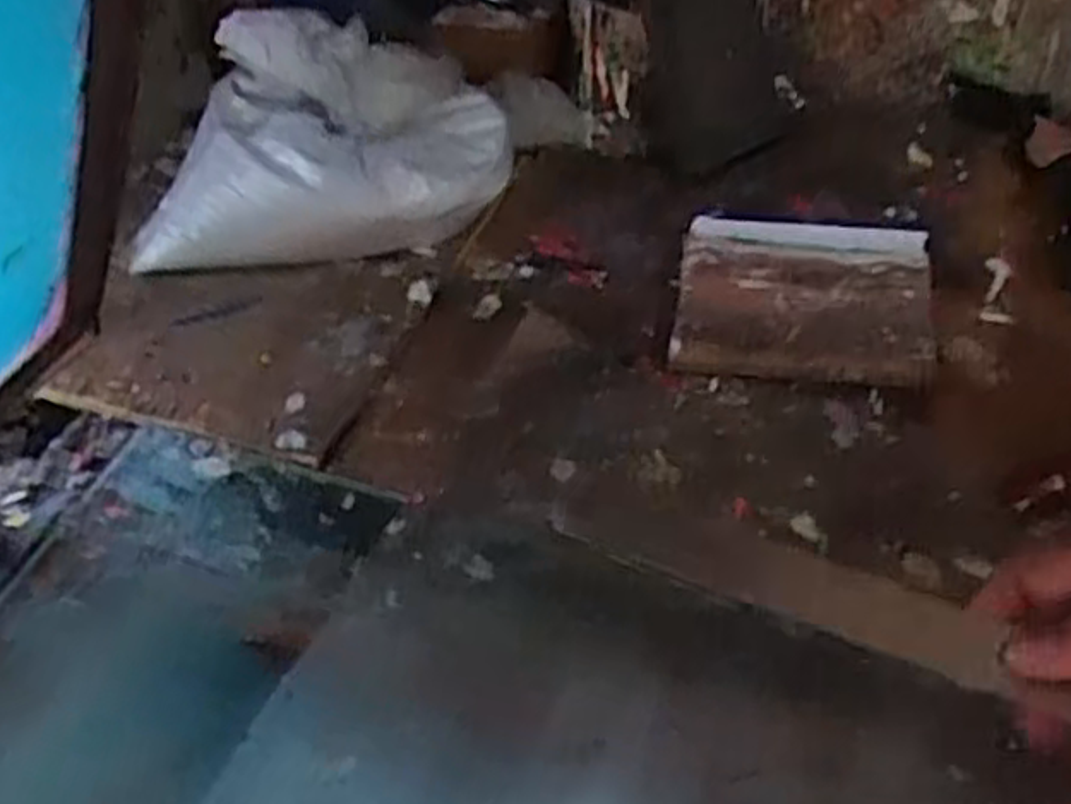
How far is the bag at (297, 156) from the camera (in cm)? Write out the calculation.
Edge pixels: (163, 195), (512, 173)
Actual size ~ 20.0 cm
Size in the image = sqrt((512 - 163)**2 + (195 - 173)**2) = 350 px
Focal length ~ 1150 px
Depth = focal length * actual size / size in the image = 1150 * 20.0 / 350 = 65.7 cm
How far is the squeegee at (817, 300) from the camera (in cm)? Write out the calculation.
Edge pixels: (677, 295), (931, 311)
Actual size ~ 13.5 cm
Size in the image = sqrt((931 - 677)**2 + (311 - 295)**2) = 255 px
Depth = focal length * actual size / size in the image = 1150 * 13.5 / 255 = 60.9 cm
